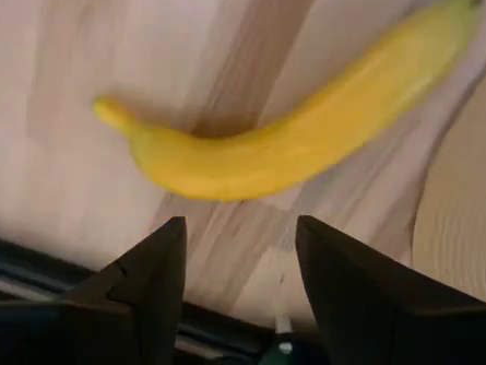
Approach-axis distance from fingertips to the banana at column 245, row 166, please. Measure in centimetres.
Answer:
7.3 cm
